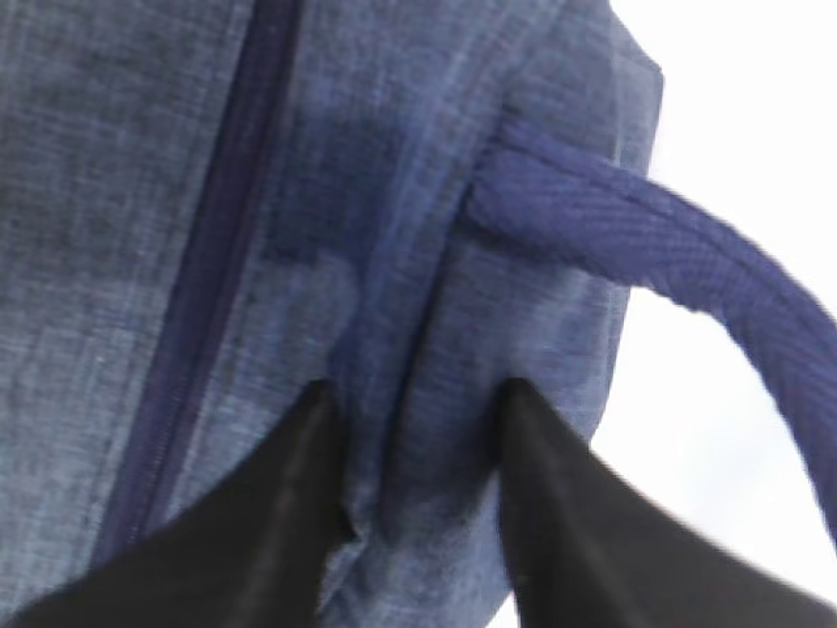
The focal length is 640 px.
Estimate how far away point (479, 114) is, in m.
0.105
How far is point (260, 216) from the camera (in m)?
0.117
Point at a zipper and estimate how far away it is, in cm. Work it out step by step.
Position in the image: (207, 280)
Edges: (176, 276), (234, 293)
Size in the image = √((234 - 176)² + (293 - 276)²) = 60 px
Actual size ≈ 1.1 cm
Depth = focal length · actual size / size in the image = 640 · 1.1 / 60 = 11.7 cm
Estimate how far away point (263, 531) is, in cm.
7.2
